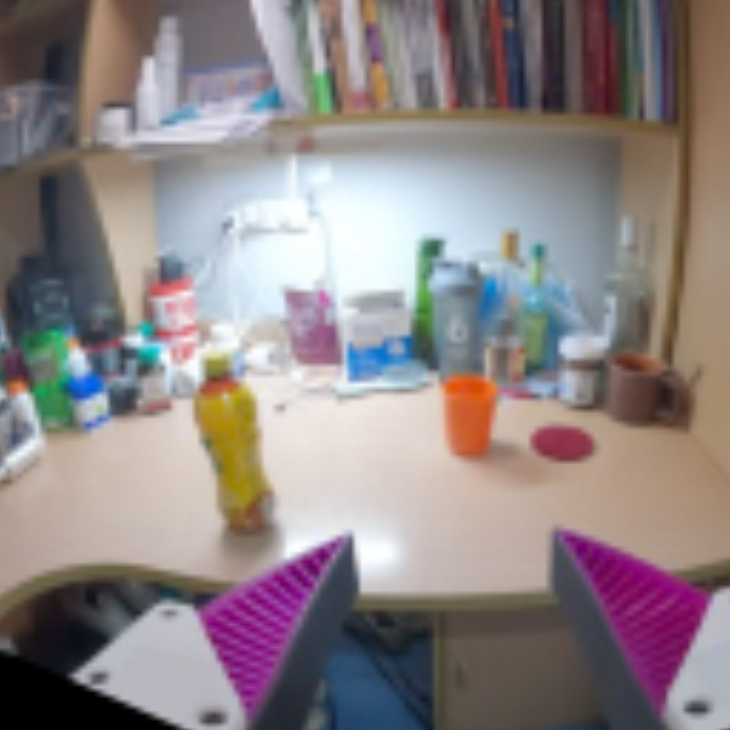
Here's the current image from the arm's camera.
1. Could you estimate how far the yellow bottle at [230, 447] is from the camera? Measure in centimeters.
51.1 centimeters
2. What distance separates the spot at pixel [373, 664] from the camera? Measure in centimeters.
117.2 centimeters
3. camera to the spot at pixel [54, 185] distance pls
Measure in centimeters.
94.2 centimeters
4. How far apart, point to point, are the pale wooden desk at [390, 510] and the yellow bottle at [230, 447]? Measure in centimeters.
20.4 centimeters
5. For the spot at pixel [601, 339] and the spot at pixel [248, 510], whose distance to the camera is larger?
the spot at pixel [601, 339]
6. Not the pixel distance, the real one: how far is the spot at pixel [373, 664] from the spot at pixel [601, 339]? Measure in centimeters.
102.5 centimeters
